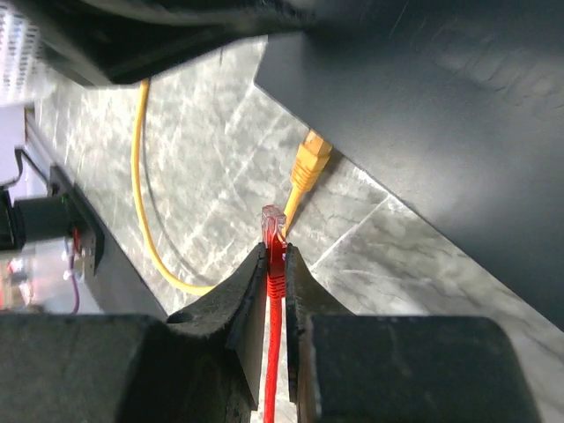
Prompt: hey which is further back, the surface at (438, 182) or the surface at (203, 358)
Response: The farther one is the surface at (438, 182).

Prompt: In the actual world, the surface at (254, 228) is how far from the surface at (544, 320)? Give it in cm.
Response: ~15.5 cm

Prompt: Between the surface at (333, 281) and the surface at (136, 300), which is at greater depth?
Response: It would be the surface at (136, 300).

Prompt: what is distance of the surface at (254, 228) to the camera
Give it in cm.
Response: 22.3 cm from the camera.

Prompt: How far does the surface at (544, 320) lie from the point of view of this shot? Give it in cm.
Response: Looks like 12.0 cm.

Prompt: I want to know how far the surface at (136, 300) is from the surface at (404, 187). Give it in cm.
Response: Close to 34.9 cm.

